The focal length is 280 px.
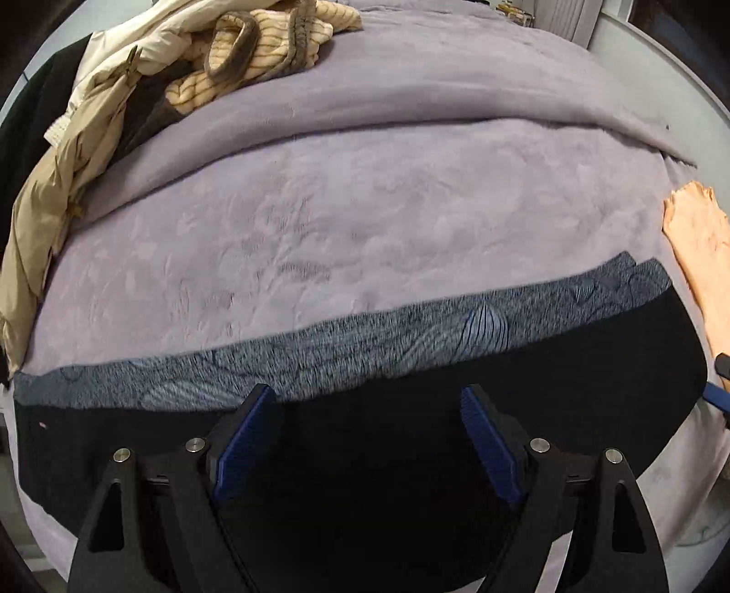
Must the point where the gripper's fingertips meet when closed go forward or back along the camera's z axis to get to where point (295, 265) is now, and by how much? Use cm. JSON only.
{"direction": "forward", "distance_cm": 6.4}

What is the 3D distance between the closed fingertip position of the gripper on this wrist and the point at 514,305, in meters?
0.09

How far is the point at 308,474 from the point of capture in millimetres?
106

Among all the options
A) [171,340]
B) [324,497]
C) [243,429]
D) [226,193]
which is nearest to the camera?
[243,429]

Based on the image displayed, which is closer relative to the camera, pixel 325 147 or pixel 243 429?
pixel 243 429

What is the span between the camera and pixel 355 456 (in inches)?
4.32

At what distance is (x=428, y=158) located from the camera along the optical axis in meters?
0.22

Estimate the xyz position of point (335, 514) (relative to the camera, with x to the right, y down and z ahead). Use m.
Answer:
(-0.012, 0.088, 0.097)

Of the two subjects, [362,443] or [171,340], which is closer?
[362,443]

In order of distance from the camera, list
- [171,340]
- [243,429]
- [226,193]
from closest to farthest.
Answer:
[243,429], [171,340], [226,193]

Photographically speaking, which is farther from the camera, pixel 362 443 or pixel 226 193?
pixel 226 193

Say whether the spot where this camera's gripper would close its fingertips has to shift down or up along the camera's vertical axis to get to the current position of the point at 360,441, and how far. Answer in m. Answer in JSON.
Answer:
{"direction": "down", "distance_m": 0.022}

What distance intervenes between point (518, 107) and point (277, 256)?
29.5cm

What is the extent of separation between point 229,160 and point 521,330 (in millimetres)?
291

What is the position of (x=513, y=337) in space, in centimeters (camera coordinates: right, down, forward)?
(7.7, 1.4, 13.0)

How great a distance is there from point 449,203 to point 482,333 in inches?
4.74

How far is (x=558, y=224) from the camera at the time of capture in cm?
19.7

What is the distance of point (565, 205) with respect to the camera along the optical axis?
20.1cm

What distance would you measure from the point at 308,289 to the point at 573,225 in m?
0.24

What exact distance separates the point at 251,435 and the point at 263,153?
0.25 m

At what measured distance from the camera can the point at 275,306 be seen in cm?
18.6

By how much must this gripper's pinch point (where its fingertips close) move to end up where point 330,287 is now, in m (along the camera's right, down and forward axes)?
(-0.022, -0.050, 0.058)

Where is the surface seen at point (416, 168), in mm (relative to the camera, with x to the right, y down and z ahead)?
(45, -120, 215)

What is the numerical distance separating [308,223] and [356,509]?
18.9 centimetres

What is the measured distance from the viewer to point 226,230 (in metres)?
0.21

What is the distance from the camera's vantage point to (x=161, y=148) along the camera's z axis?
0.23 meters

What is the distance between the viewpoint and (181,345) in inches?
7.10
